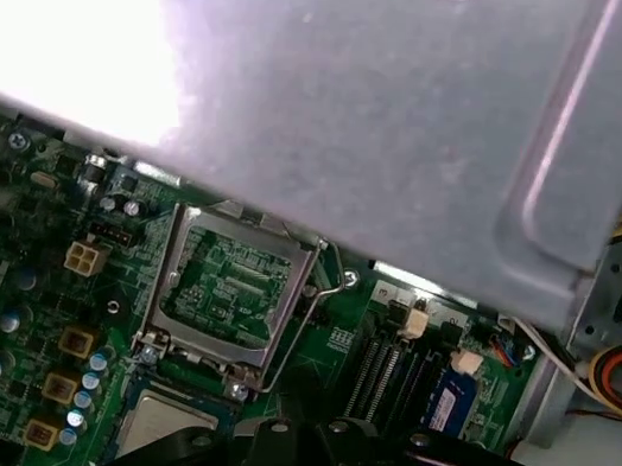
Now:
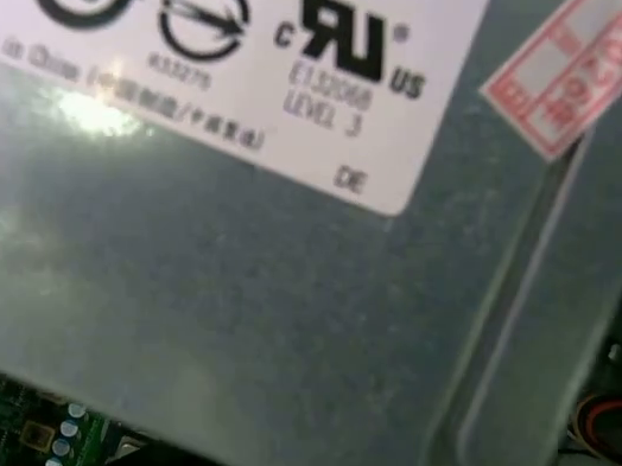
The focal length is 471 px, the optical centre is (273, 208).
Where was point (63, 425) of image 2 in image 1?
[85, 377]
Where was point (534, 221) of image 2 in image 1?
[594, 5]
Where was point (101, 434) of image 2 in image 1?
[121, 389]
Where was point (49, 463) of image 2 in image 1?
[71, 415]
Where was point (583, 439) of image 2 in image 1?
[601, 394]
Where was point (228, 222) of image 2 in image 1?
[314, 2]
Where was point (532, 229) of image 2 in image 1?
[592, 13]
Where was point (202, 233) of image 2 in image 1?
[291, 12]
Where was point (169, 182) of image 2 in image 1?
out of view
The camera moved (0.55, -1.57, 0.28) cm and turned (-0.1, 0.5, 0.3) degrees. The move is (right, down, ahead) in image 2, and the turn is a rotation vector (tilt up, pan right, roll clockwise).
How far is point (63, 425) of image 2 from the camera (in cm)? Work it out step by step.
Same point in image 1: (85, 377)
Lens distortion: small
Corrected for the turn = (85, 377) rotated by (0.1, -0.5, -0.3) degrees = (81, 378)
Parallax in y = 378 - 425 = -47 px
Pixels from centre = 378 - 208 = 170 px
Depth = (focal length * move down - pixels from centre * move ahead) / parallax = (471 * (-1.57) - 170 * 0.28) / (-47) = (-739.47 - 47.6) / (-47) = -787.07 / (-47) = 16.7 cm
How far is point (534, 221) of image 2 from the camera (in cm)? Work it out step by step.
Same point in image 1: (594, 5)
Lens distortion: small
Corrected for the turn = (594, 5) rotated by (0.1, -0.5, -0.3) degrees = (587, 4)
Parallax in y = 4 - 221 = -217 px
Pixels from centre = 4 - 208 = -204 px
Depth = (focal length * move down - pixels from centre * move ahead) / parallax = (471 * (-1.57) - (-204) * 0.28) / (-217) = (-739.47 - (-57.12)) / (-217) = -682.35 / (-217) = 3.1 cm
